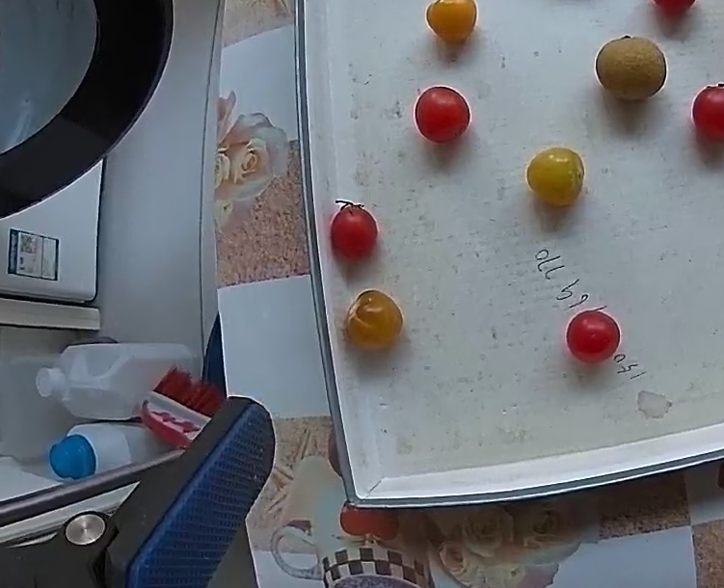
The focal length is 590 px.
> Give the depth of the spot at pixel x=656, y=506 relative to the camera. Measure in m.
The estimated depth of the spot at pixel x=656, y=506 from the camera is 0.204 m.
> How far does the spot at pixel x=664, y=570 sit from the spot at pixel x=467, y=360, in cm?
The estimated distance from the spot at pixel x=664, y=570 to the spot at pixel x=467, y=360 is 12.1 cm.
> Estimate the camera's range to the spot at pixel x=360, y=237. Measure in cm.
Along the camera's viewing axis, the spot at pixel x=360, y=237 is 24.1 cm out.
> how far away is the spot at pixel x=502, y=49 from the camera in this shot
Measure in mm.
The z-distance from the camera to the spot at pixel x=502, y=49 is 237 mm.
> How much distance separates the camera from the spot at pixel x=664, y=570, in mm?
Looking through the camera, the spot at pixel x=664, y=570 is about 200 mm away.
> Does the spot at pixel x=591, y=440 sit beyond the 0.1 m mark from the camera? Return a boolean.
true
